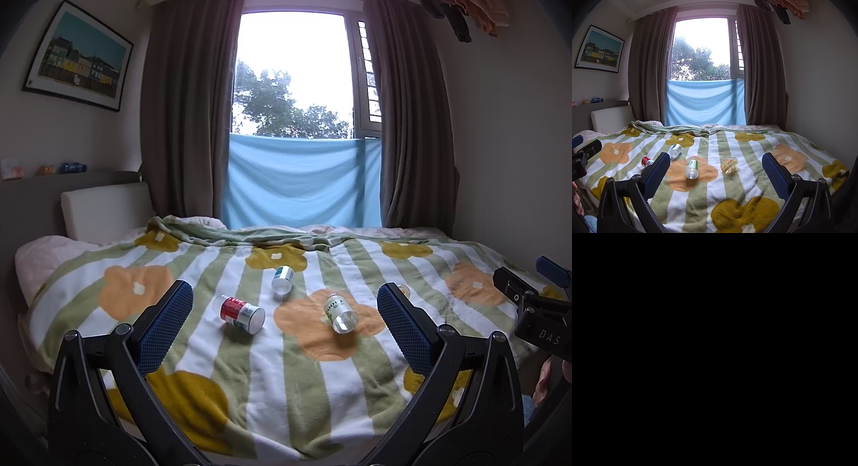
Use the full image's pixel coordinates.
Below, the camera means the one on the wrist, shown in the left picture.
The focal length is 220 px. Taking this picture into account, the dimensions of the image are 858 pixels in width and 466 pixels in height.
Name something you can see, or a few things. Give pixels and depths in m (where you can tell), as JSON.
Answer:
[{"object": "headboard", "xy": [36, 203]}, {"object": "green-labelled cup", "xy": [340, 313], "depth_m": 0.454}, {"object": "red-labelled cup", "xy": [242, 314], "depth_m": 0.460}, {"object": "flowered blanket", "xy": [272, 376], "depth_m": 0.333}, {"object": "blue-labelled cup", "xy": [283, 279], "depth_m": 0.640}]

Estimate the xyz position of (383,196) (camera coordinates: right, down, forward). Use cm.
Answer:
(65.9, -16.7, 138.5)

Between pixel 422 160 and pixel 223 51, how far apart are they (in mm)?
1525

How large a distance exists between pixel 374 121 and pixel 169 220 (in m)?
1.483

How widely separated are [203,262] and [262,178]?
31.97 inches

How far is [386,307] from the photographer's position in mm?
100

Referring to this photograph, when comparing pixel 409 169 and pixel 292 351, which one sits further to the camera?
pixel 409 169

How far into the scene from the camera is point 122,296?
1.501 ft

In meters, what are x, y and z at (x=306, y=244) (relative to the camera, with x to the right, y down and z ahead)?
(0.095, 0.106, 0.959)

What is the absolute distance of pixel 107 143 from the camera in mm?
919

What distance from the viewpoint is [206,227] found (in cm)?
102.7

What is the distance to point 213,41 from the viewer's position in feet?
3.382

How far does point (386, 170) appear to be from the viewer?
4.353ft

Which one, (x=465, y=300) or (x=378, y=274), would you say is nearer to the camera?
(x=465, y=300)

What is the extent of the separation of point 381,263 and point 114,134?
157.4 centimetres

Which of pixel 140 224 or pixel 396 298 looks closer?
pixel 396 298

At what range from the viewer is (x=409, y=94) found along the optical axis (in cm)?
114.8

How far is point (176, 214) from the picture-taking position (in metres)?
1.295
